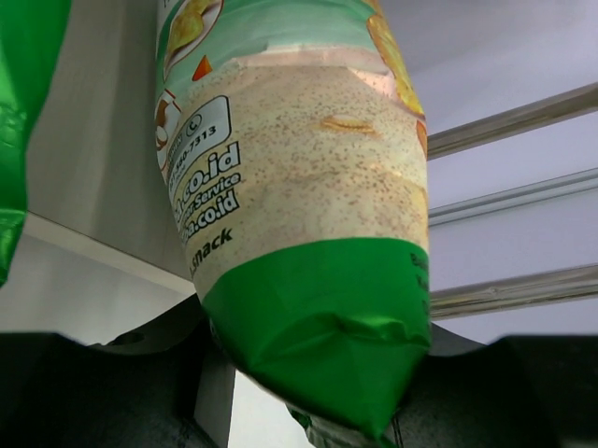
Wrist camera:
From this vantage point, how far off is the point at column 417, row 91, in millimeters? Its depth is about 462 millimeters.
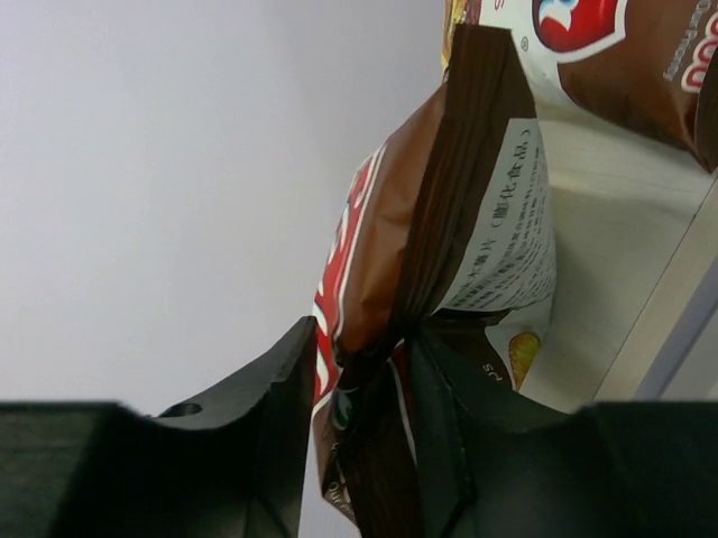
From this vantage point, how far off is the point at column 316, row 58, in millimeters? Its depth is about 410 millimeters.
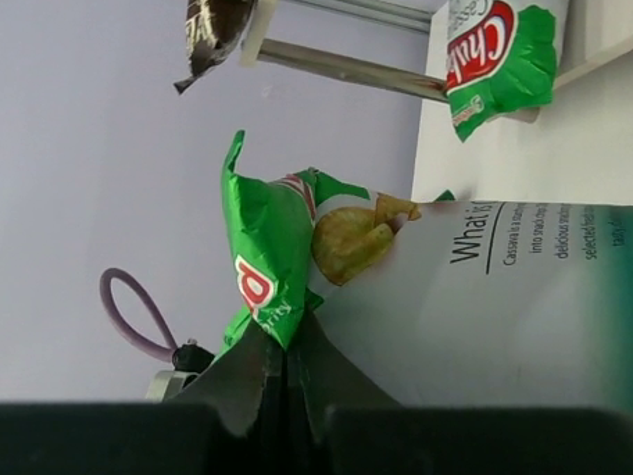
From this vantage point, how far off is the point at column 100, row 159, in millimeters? Its depth is about 874 millimeters.
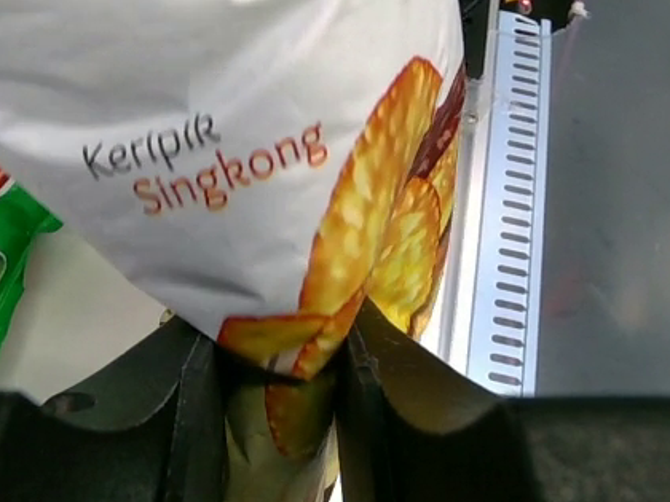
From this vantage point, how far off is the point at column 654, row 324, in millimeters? Its depth is about 387 millimeters.
